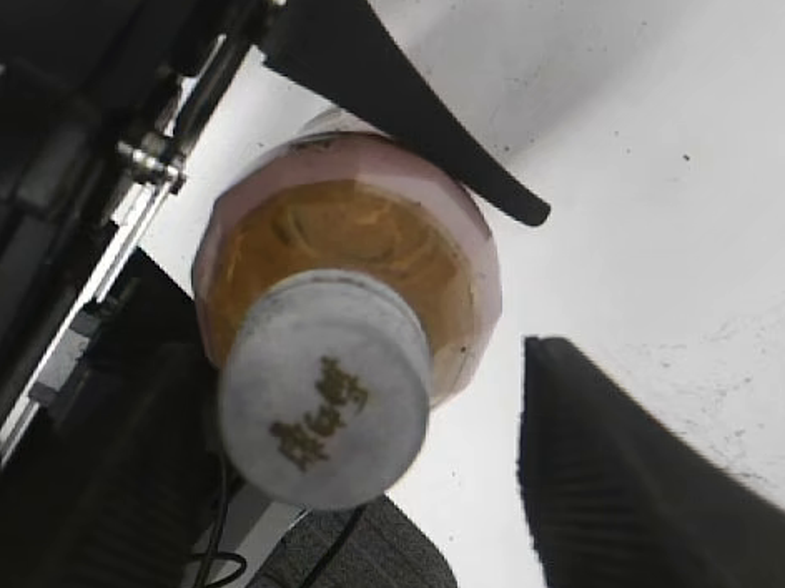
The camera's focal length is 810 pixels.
* **horizontal and vertical fingertip correction for the cap at (325,389):** left: 0.2 inches; up: 0.3 inches
